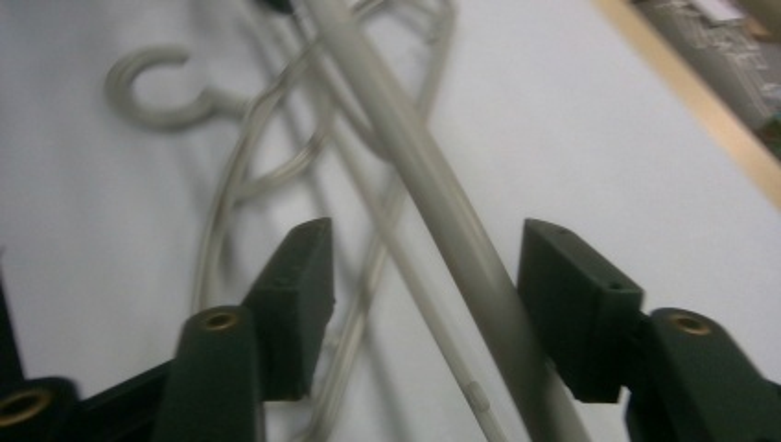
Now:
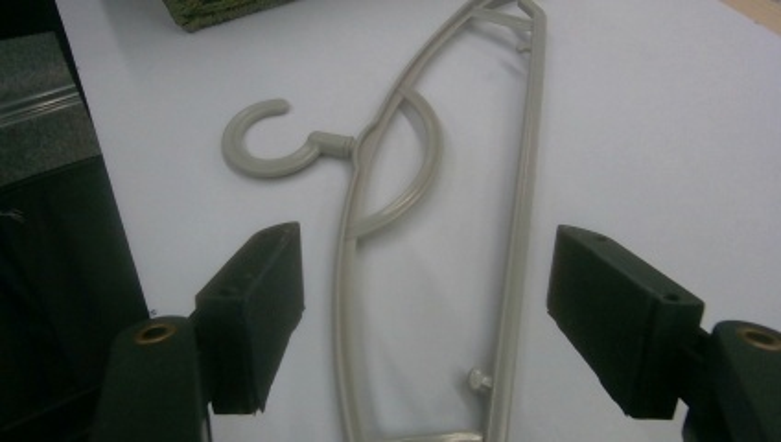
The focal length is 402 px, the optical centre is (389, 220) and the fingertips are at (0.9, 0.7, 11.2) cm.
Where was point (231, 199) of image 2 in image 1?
[110, 145]
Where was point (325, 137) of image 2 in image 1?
[220, 94]
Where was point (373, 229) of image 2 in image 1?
[253, 193]
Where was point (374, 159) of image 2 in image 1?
[266, 125]
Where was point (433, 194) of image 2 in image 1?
[317, 166]
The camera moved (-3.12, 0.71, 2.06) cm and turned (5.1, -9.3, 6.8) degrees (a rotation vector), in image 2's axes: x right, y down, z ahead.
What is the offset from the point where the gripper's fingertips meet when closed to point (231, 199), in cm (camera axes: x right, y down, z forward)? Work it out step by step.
Same point in image 1: (110, 145)
Lens distortion: small
Without the rotation = (110, 145) rotated by (-5.1, 9.3, -6.8) degrees = (195, 213)
Parallax in x = 195 - 231 = -36 px
Pixels from centre = 195 - 389 = -194 px
Depth = (focal length * move right - pixels from centre * move ahead) / parallax = (402 * (-3.12) - (-194) * 2.06) / (-36) = (-1254.24 - (-399.64)) / (-36) = -854.6 / (-36) = 23.7 cm
Right of the camera = (x - centre x) * depth / focal length = (231 - 389) * 23.7 / 402 = -9.3 cm
Down from the camera = (y - centre y) * depth / focal length = (199 - 220) * 23.7 / 402 = -1.2 cm
From the fingertips = (right, down, depth) - fingertips = (-9.3, -1.2, 23.7) - (0.9, 0.7, 11.2) = (-10.2, -1.9, 12.5) cm
Between the fingers? no
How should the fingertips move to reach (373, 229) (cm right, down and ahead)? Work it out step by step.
Same point in image 1: (253, 193)
Lens distortion: small
Without the rotation = (253, 193) rotated by (-5.1, 9.3, -6.8) degrees = (322, 241)
Parallax in x = 322 - 373 = -51 px
Pixels from centre = 322 - 389 = -67 px
Depth = (focal length * move right - pixels from centre * move ahead) / parallax = (402 * (-3.12) - (-67) * 2.06) / (-51) = (-1254.24 - (-138.02)) / (-51) = -1116.22 / (-51) = 21.9 cm
Right of the camera = (x - centre x) * depth / focal length = (373 - 389) * 21.9 / 402 = -0.9 cm
Down from the camera = (y - centre y) * depth / focal length = (229 - 220) * 21.9 / 402 = 0.5 cm
From the fingertips = (right, down, depth) - fingertips = (-0.9, 0.5, 21.9) - (0.9, 0.7, 11.2) = (-1.8, -0.2, 10.7) cm
Between the fingers? no
